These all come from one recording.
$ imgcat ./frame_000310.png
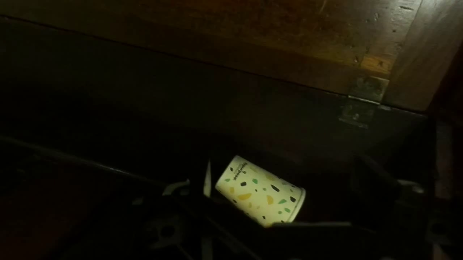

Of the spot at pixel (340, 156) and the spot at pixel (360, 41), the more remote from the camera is the spot at pixel (340, 156).
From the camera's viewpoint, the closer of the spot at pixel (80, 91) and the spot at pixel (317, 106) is the spot at pixel (317, 106).
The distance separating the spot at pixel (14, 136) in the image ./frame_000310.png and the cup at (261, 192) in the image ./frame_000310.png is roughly 48.9 cm.
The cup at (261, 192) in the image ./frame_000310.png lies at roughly 35.2 cm from the camera.
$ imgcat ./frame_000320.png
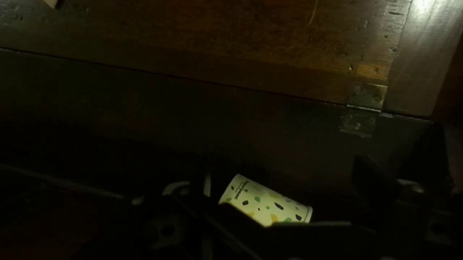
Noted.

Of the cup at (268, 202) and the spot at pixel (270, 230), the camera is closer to the spot at pixel (270, 230).
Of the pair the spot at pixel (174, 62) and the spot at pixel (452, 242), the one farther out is the spot at pixel (174, 62).
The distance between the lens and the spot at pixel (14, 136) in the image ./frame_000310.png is 51.1 cm.
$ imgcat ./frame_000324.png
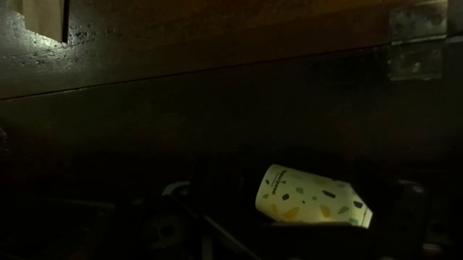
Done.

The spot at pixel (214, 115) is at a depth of 35.4 cm.
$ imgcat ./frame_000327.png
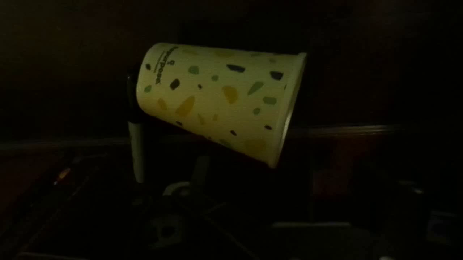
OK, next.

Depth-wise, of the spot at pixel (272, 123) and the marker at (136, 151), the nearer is the spot at pixel (272, 123).
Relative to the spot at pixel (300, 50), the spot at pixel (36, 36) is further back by 3.6 cm.
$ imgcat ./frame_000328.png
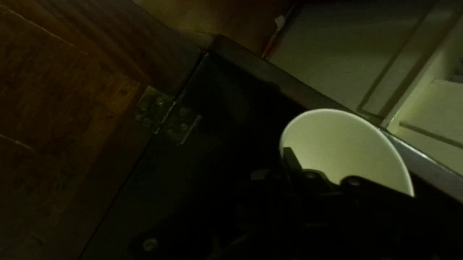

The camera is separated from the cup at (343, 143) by 19.2 cm.
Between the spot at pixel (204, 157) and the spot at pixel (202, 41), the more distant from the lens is the spot at pixel (204, 157).
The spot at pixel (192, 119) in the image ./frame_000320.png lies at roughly 40.2 cm from the camera.
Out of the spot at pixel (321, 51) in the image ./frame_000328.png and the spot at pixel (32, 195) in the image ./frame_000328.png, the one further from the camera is the spot at pixel (321, 51) in the image ./frame_000328.png.
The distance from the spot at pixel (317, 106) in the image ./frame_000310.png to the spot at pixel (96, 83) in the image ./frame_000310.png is 34.3 cm.
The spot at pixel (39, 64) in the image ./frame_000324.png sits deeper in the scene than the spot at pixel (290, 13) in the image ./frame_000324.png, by 18.6 cm.
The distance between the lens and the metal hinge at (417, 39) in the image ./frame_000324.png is 24.3 cm.
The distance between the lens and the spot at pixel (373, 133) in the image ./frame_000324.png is 28.6 cm.
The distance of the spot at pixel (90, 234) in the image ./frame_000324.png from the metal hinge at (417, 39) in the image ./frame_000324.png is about 54.6 cm.
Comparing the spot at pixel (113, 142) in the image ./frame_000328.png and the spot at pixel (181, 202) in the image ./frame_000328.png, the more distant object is the spot at pixel (181, 202) in the image ./frame_000328.png.
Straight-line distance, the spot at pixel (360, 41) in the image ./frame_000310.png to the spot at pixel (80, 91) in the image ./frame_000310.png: 42.4 cm.
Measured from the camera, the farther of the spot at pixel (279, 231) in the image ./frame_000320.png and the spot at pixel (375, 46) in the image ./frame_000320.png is the spot at pixel (375, 46) in the image ./frame_000320.png.
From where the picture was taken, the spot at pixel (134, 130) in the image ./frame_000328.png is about 28.4 cm away.
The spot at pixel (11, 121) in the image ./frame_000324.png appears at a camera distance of 56.0 cm.
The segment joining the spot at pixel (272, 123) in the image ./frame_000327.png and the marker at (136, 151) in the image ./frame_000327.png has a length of 19.0 cm.
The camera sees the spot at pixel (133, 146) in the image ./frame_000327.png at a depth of 28.7 cm.
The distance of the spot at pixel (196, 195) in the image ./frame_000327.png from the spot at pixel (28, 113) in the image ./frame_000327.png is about 32.4 cm.
